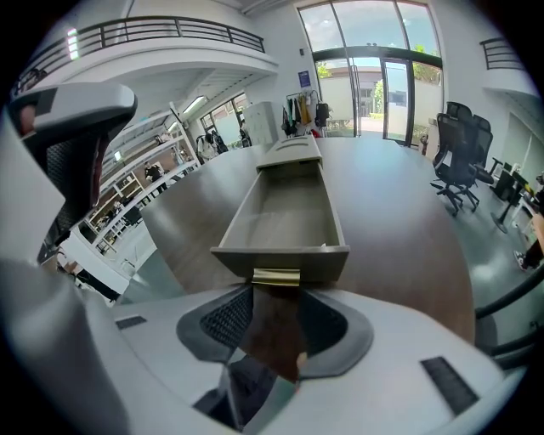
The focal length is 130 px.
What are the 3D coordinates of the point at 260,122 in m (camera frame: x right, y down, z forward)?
(-0.373, -2.464, 2.736)

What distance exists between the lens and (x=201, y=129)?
12.365 feet

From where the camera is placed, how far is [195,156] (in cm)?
128.0

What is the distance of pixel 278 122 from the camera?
283.9cm

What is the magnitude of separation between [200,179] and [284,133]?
3421 mm

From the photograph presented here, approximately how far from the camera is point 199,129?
12.260ft

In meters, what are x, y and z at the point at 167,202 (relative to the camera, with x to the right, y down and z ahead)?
(-0.361, -0.057, 0.349)

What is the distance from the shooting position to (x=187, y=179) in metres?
0.489

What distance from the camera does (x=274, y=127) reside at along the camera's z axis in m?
2.890

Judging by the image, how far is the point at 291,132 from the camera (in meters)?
2.740

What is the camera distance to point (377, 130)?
2024mm

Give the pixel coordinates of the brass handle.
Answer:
[276, 276]
